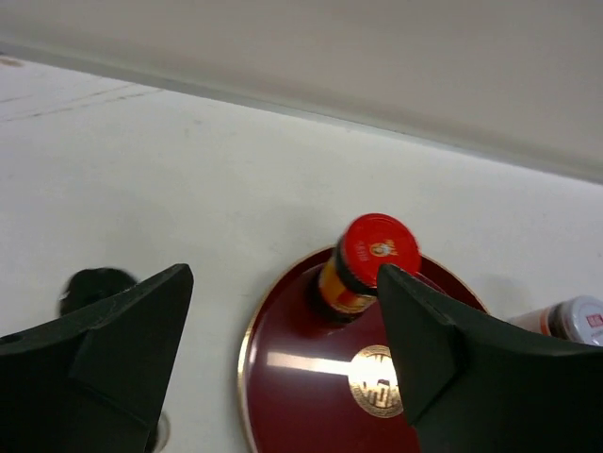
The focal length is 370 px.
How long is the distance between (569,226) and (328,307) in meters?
0.435

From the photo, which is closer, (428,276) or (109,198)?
(109,198)

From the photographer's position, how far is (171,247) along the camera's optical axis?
0.401m

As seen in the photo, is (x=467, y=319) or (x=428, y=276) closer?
(x=467, y=319)

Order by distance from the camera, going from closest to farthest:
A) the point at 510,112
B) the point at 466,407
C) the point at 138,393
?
the point at 466,407, the point at 138,393, the point at 510,112

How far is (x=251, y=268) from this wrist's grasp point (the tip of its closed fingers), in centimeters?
26.6

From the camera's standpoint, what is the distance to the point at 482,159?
0.576m

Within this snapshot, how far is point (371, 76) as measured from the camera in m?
0.505

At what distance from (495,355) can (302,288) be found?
34.7 cm

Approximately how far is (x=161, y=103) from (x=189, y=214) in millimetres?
173

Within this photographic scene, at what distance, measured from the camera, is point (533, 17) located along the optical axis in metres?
0.411

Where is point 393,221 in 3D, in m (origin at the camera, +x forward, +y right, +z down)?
(0.310, 0.083, -0.009)

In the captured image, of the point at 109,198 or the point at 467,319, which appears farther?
the point at 109,198

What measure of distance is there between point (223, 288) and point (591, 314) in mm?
377

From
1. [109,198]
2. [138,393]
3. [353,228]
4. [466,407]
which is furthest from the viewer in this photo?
[109,198]

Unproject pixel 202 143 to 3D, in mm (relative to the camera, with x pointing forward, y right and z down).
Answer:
(471, -119, -113)

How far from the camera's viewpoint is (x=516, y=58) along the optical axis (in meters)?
0.458

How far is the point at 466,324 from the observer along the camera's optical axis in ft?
0.274

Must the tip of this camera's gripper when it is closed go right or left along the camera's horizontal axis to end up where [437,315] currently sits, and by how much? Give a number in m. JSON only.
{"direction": "right", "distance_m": 0.040}

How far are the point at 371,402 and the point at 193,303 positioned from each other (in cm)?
20.8

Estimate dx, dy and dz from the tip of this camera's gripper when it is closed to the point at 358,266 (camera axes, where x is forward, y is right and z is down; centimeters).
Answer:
(13.6, 5.4, 1.0)

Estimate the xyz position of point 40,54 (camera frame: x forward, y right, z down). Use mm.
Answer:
(487, -341, -237)

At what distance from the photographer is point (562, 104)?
0.514 meters

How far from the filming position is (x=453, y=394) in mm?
79

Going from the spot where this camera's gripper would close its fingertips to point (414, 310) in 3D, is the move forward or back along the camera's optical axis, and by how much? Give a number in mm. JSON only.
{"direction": "back", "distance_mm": 44}

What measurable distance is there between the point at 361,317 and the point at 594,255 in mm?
395

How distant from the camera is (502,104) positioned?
0.525 meters
